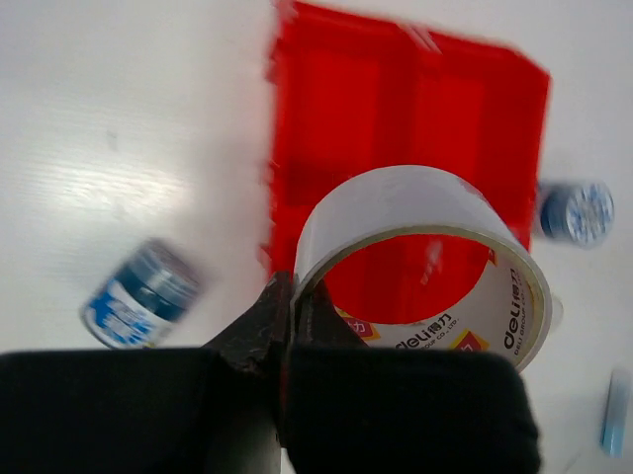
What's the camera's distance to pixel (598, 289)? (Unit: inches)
Looks like 19.4 in.

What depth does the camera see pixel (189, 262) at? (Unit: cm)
Its depth is about 34.6 cm.

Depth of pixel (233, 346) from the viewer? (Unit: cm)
I'd estimate 7.9 cm.

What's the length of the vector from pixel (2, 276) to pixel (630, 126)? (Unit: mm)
678 mm

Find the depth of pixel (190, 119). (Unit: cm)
Close to 33.1 cm.

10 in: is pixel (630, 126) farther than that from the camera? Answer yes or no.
Yes

